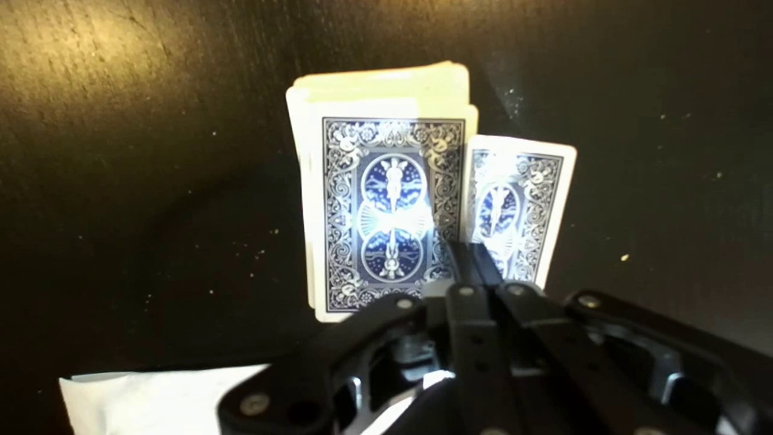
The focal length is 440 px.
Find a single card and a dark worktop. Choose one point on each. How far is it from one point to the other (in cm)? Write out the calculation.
Single card: pixel (522, 200), depth ≈ 17.8 cm
Dark worktop: pixel (151, 272), depth ≈ 18.5 cm
Gap in the image plane ≈ 15.6 cm
Depth gap = 18.5 - 17.8 = 0.7 cm
Distance = √(gap in the image plane² + depth gap²) = √(15.6² + 0.7²) = 15.6 cm
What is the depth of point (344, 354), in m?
0.10
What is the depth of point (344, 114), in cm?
16.8
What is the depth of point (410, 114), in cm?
17.0
